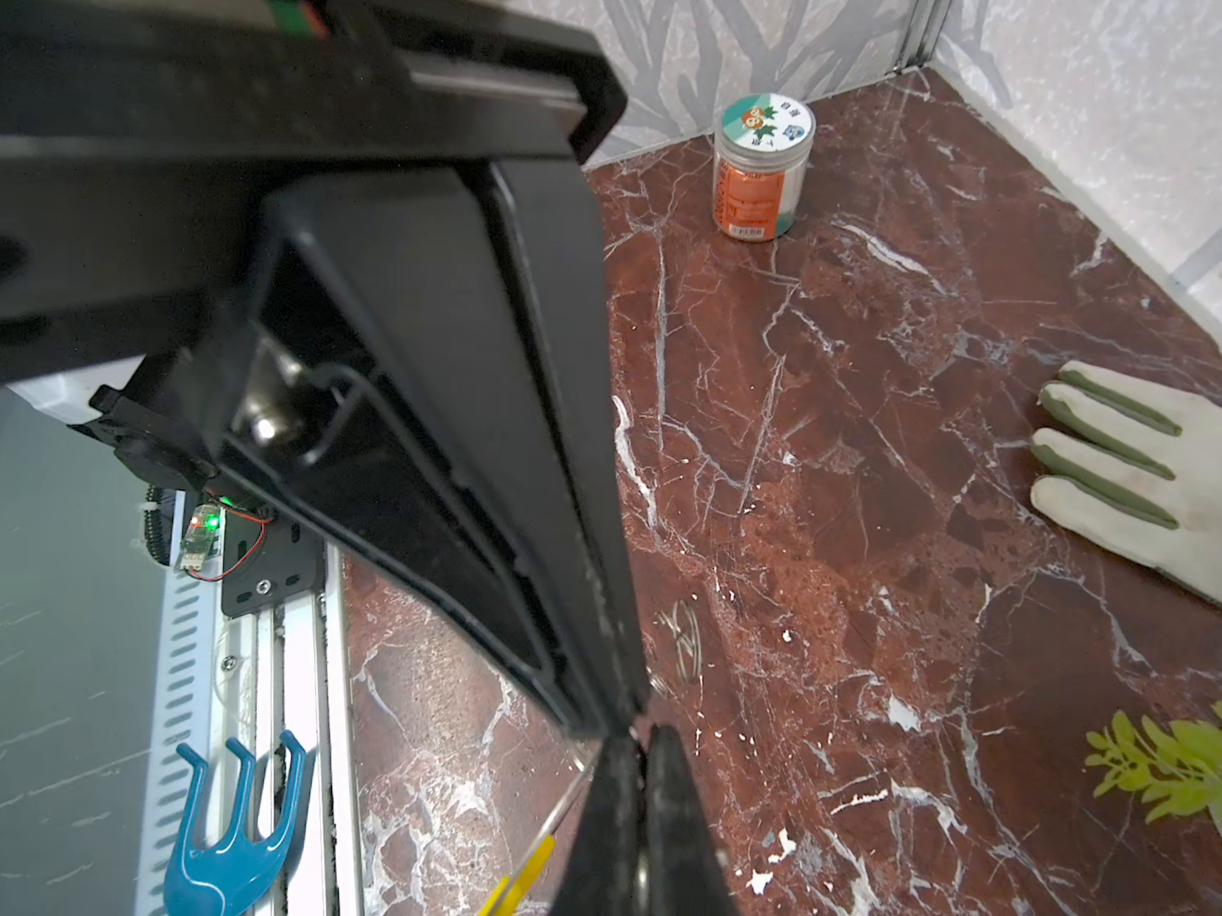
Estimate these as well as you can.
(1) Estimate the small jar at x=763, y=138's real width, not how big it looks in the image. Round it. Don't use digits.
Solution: eight centimetres
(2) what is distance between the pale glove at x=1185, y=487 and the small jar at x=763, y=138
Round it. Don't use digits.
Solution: thirty-nine centimetres
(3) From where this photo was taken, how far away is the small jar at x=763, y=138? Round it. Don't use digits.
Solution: forty-five centimetres
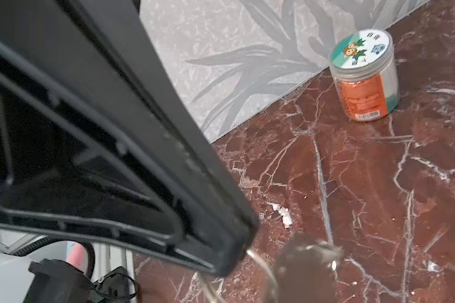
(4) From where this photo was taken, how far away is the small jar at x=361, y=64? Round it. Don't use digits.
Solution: forty-six centimetres
